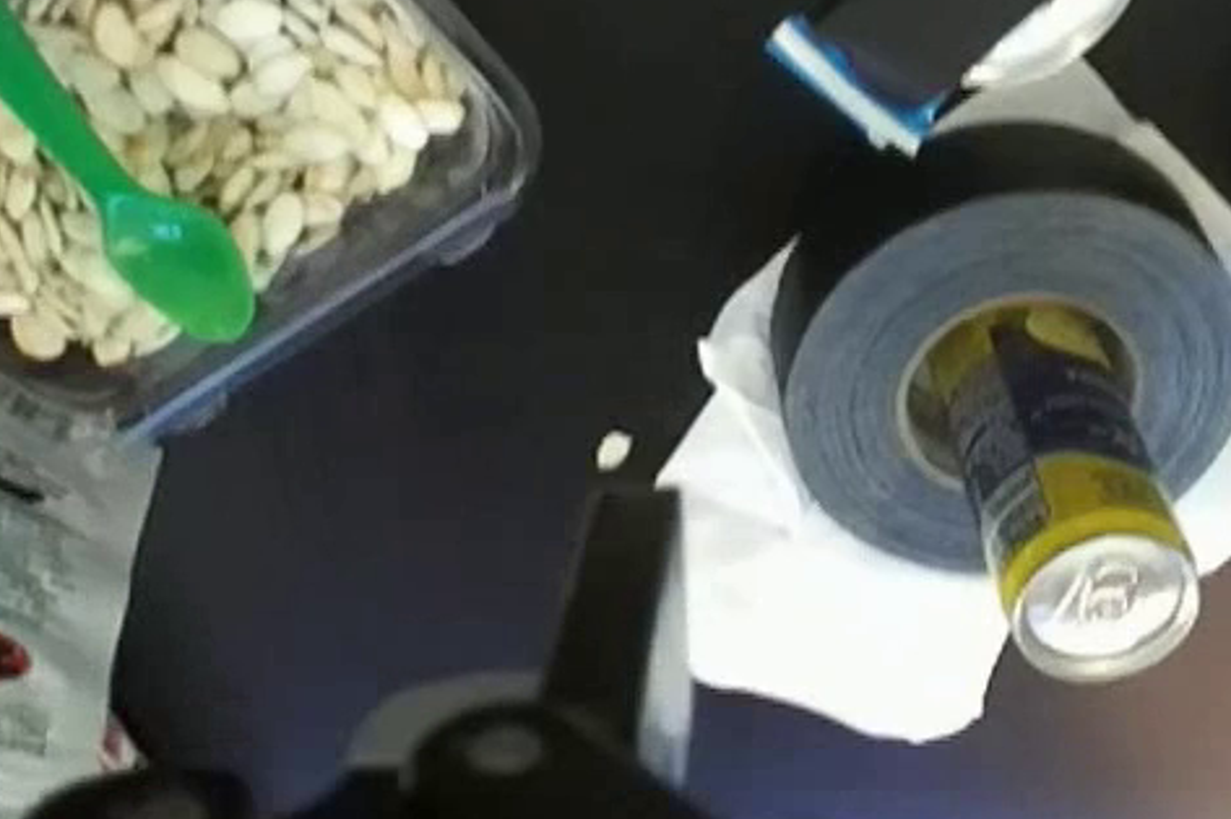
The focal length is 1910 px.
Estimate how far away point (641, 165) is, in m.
0.606
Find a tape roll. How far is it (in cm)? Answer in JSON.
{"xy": [1003, 217], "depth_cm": 57.1}
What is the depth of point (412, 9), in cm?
51.4
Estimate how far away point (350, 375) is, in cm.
63.7
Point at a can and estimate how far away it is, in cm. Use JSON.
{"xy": [1096, 568], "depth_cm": 53.0}
